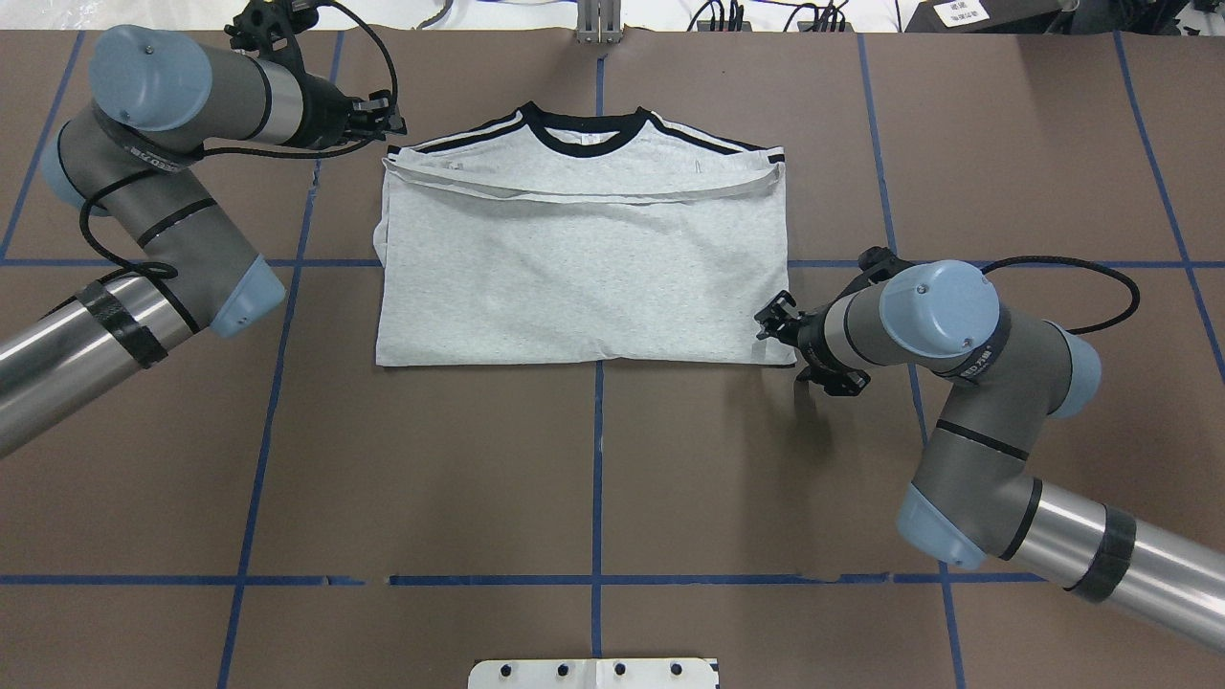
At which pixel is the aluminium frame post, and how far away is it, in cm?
(599, 21), 99.2 cm
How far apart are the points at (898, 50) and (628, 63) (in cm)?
41.6
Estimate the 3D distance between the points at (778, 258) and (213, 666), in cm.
80.6
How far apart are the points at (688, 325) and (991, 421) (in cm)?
38.2
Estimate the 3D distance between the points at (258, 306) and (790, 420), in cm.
59.7
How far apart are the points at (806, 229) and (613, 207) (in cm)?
26.8
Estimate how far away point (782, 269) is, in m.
0.867
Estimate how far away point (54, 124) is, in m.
0.973
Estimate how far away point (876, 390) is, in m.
0.840
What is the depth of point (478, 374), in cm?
84.4
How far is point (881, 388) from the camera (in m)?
0.843
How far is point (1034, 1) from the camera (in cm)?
113.2
